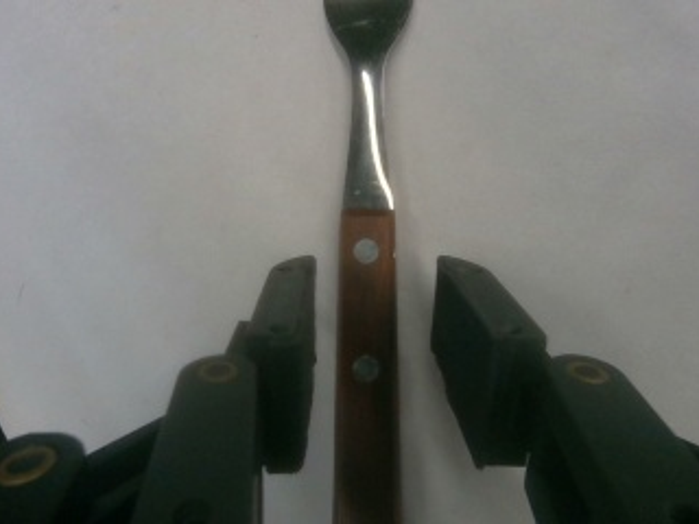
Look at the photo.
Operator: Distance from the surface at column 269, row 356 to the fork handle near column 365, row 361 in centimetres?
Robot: 2.6 cm.
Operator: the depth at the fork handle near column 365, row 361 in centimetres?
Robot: 9.1 cm.
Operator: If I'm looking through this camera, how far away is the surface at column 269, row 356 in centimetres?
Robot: 7.1 cm.
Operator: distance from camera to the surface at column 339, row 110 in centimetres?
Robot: 12.6 cm.
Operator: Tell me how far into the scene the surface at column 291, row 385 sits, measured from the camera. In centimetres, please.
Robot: 7.2 cm.
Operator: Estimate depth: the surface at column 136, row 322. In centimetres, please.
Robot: 12.5 cm.
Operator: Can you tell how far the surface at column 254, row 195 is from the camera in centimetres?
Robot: 12.6 cm.
